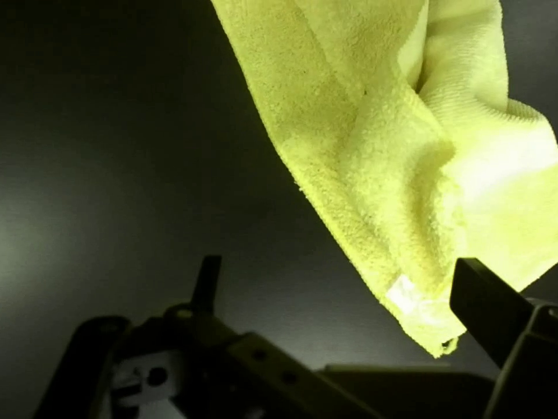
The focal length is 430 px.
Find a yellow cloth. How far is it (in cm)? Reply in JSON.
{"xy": [424, 160], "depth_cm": 20.9}
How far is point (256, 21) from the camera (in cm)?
23.7
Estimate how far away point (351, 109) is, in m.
0.238
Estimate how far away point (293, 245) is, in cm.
25.8
